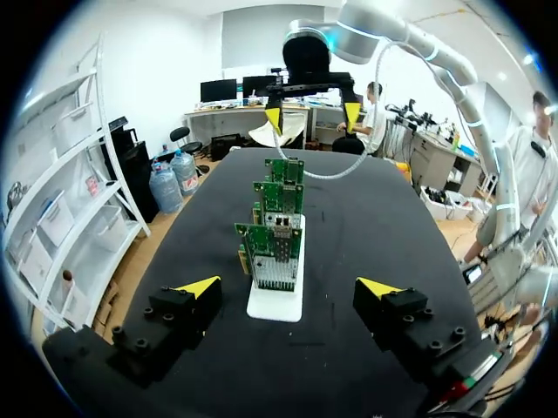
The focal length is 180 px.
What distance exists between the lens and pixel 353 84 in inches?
8.22

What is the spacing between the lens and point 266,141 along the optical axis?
195.3 centimetres

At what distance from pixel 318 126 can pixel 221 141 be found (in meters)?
1.389

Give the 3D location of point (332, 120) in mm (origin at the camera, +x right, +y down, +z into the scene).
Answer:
(682, -1399, 2471)

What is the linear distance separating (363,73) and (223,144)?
2.413m

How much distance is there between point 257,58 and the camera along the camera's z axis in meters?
2.113

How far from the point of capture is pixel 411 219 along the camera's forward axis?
40.8 centimetres

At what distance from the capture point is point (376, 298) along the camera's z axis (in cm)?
7.5

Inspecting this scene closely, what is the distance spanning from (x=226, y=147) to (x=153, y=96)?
1309 millimetres

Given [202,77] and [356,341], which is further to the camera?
[202,77]

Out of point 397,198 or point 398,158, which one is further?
point 398,158

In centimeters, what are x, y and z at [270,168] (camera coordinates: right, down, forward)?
(-2.8, -7.4, 29.7)

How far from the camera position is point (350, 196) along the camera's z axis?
0.477 m

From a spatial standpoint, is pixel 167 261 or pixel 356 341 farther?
pixel 167 261

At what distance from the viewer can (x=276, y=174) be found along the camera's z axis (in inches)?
11.72

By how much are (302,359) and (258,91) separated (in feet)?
9.221

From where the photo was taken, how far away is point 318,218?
406 millimetres

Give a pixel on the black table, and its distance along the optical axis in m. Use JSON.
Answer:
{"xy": [375, 219], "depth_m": 0.407}
